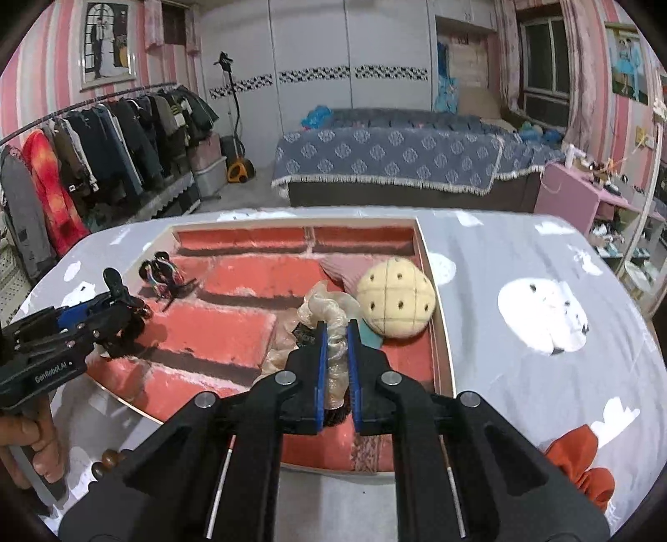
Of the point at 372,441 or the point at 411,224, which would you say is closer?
the point at 372,441

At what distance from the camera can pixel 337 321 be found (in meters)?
0.120

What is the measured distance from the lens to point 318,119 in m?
2.231

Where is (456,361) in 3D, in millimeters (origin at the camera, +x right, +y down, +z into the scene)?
(89, 69, 161)

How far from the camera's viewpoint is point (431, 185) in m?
1.316

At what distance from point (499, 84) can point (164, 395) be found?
384.4 centimetres

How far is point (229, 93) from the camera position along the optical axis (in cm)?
263.4

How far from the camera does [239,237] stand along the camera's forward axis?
1.019ft

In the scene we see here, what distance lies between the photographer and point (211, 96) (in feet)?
8.660

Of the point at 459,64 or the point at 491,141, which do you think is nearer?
the point at 491,141

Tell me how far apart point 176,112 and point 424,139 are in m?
1.938

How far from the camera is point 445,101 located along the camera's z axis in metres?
2.532

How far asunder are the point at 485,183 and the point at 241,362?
1554mm

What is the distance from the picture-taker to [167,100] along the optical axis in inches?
58.60

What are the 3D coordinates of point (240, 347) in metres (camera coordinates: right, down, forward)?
(-0.075, 0.066, 0.192)

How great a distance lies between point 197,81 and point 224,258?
3.679m

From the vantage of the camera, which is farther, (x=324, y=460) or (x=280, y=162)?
(x=280, y=162)

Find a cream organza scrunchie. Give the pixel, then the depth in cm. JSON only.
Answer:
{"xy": [329, 308], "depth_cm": 12.9}
